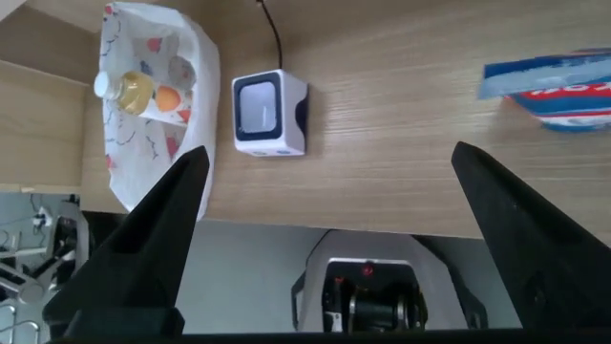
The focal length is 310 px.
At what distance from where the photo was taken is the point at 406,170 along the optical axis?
37.3 cm

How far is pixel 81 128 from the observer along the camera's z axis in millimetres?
799

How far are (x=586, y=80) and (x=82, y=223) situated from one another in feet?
6.826

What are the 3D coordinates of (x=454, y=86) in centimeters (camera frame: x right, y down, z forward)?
(16.9, -9.7, 35.1)

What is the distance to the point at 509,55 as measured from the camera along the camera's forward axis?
32.6 centimetres

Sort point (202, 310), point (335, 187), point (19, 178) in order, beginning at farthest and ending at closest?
point (202, 310)
point (19, 178)
point (335, 187)

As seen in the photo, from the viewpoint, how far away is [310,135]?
443mm

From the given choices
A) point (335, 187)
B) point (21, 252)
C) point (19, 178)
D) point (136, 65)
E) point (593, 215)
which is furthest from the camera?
point (21, 252)

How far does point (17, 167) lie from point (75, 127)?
15.2 centimetres

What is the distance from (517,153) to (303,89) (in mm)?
273

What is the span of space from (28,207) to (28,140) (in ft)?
7.158

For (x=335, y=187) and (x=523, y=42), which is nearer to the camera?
(x=523, y=42)

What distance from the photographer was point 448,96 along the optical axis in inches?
13.97

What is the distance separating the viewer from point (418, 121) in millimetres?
370

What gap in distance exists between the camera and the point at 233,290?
142.0cm

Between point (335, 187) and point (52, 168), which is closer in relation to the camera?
point (335, 187)

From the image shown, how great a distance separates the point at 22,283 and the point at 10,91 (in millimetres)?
1341

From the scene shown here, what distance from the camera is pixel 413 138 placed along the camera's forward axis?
371 mm

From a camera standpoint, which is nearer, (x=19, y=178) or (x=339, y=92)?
(x=339, y=92)

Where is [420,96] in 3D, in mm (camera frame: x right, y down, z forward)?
(136, -89, 370)

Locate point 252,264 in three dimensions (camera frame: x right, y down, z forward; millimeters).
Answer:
(-237, 408, 1375)

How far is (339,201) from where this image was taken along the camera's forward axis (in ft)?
1.357

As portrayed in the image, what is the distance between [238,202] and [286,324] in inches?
37.50
